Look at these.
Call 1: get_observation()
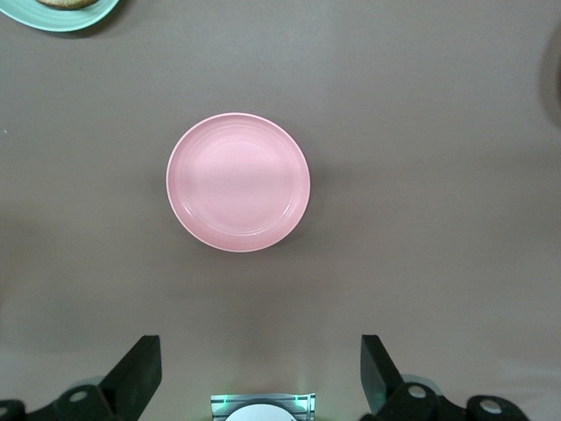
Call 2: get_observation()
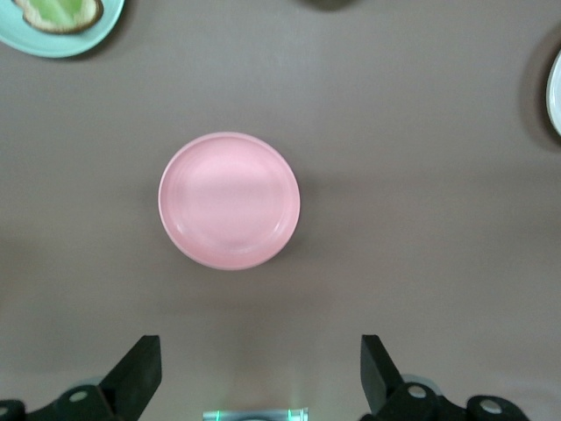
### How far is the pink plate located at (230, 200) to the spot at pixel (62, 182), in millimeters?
236 mm.

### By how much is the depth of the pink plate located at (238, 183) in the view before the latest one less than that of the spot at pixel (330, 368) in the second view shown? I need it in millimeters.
111 mm.

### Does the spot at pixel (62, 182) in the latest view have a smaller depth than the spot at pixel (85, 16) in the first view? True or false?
False.

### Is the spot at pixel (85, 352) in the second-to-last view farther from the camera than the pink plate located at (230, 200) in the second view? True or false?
True.

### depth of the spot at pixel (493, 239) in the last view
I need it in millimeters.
541 mm.

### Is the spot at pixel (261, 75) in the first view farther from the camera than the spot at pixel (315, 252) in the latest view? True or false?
False.

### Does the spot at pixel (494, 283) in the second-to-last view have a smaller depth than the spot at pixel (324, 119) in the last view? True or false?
False.

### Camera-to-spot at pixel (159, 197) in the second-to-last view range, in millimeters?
492 mm.

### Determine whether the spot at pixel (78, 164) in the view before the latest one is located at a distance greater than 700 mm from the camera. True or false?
False.

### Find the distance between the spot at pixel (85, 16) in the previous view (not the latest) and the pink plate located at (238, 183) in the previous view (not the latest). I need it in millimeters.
273 mm.

